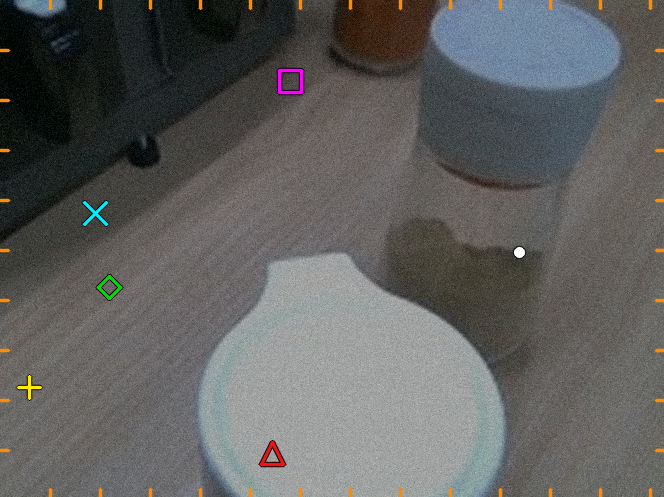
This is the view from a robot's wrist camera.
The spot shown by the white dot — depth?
Approximately 28.0 centimeters.
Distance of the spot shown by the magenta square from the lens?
Somewhere near 48.2 centimeters.
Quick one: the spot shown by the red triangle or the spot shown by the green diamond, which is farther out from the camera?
The more distant is the spot shown by the green diamond.
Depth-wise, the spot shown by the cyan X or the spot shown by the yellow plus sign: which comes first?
The spot shown by the yellow plus sign is closer to the camera.
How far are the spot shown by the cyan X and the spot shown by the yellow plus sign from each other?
Estimated: 11.0 centimeters.
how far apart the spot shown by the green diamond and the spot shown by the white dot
~18.5 centimeters
